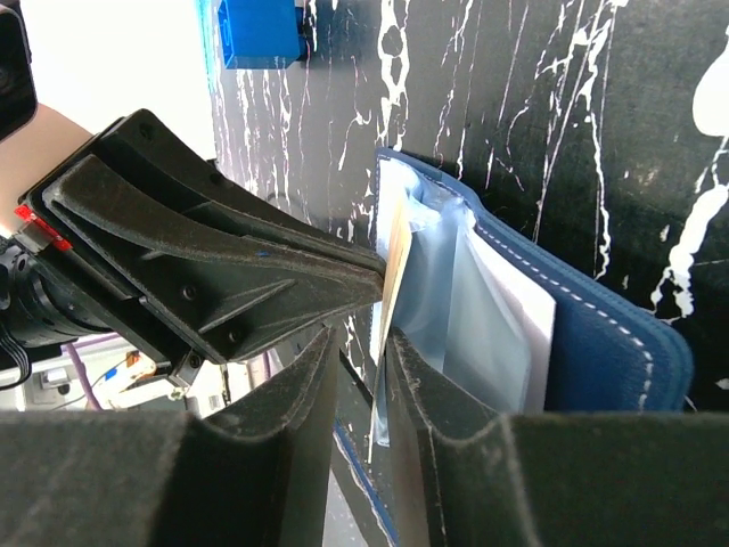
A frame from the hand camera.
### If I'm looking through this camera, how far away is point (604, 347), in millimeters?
89 millimeters

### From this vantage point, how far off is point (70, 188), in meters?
0.146 meters

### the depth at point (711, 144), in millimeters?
80 millimeters

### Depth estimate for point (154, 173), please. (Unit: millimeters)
174 millimeters

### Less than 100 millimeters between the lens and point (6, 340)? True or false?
false

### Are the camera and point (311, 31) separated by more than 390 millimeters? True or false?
false

